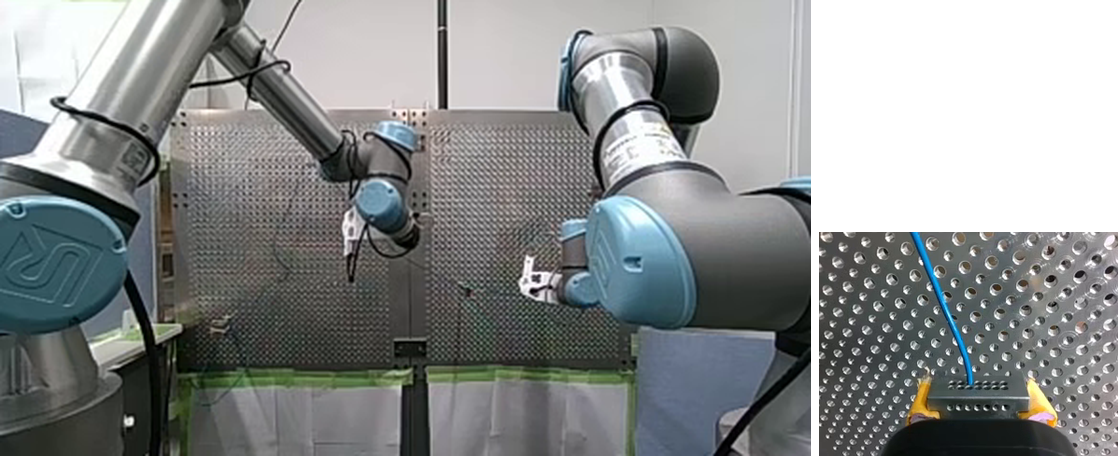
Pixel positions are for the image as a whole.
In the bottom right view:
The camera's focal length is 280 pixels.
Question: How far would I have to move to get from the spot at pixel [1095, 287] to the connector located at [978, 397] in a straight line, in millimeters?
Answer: Measured in 3D, the distance from the spot at pixel [1095, 287] to the connector located at [978, 397] is 142mm.

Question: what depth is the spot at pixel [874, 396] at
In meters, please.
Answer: Measured from the camera, the spot at pixel [874, 396] is 0.295m away.

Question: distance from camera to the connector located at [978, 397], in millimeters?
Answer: The distance between the lens and the connector located at [978, 397] is 114mm.

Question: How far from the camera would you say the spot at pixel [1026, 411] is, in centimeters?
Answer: Looking through the camera, the spot at pixel [1026, 411] is about 11.4cm away.

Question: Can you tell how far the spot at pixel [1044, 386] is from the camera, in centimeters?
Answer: In camera coordinates, the spot at pixel [1044, 386] has a depth of 25.1cm.

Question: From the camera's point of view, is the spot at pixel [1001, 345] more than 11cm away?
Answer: yes

